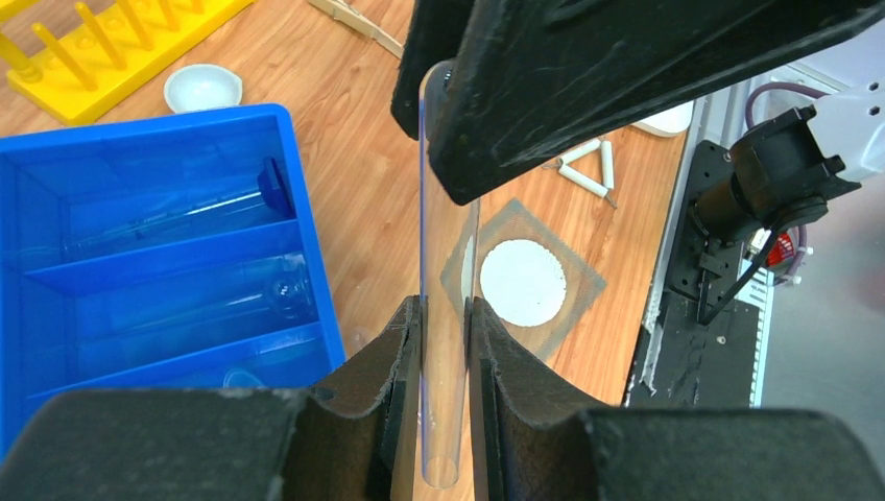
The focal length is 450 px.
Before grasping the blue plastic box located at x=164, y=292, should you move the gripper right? no
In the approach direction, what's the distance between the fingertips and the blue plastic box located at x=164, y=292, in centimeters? 12.2 centimeters
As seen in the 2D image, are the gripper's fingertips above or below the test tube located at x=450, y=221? below
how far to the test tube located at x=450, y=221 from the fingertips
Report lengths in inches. 1.9 inches
